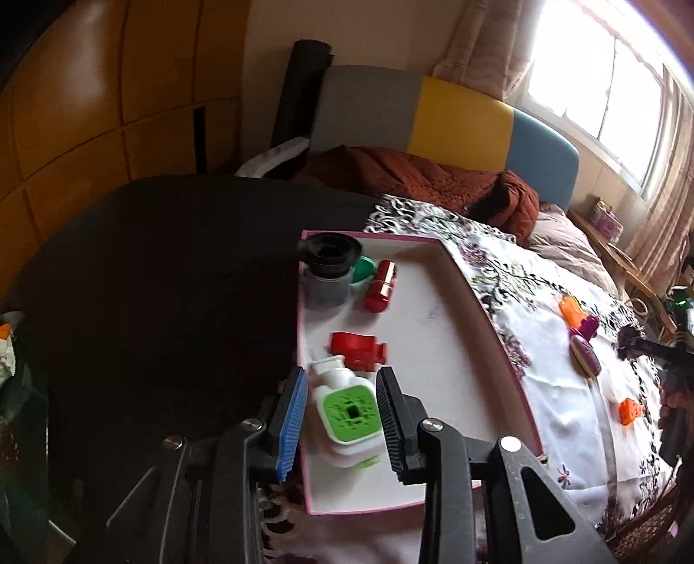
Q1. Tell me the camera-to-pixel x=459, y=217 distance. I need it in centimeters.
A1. 47 centimetres.

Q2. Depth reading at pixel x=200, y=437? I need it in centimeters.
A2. 17 centimetres.

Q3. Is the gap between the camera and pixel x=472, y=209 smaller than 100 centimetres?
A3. Yes.

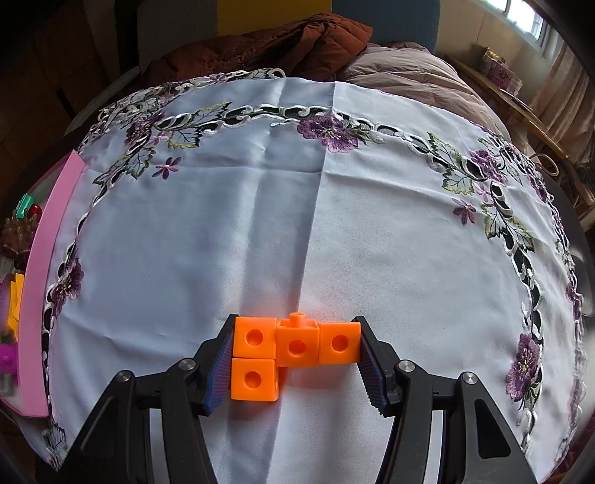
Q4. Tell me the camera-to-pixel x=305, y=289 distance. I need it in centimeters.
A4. 13 centimetres.

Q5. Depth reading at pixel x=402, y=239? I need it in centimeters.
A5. 15 centimetres.

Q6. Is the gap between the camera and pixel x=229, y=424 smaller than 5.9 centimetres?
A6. No.

